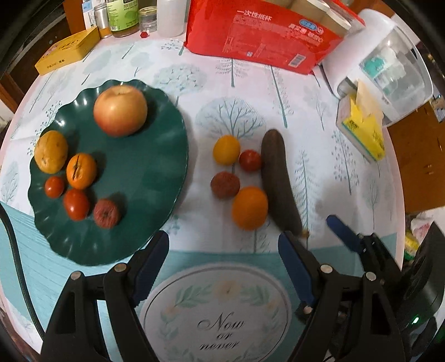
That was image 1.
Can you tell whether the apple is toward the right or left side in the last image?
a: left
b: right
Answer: a
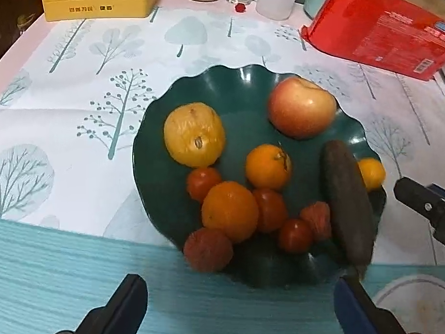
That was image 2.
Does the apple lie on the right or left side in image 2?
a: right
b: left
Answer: a
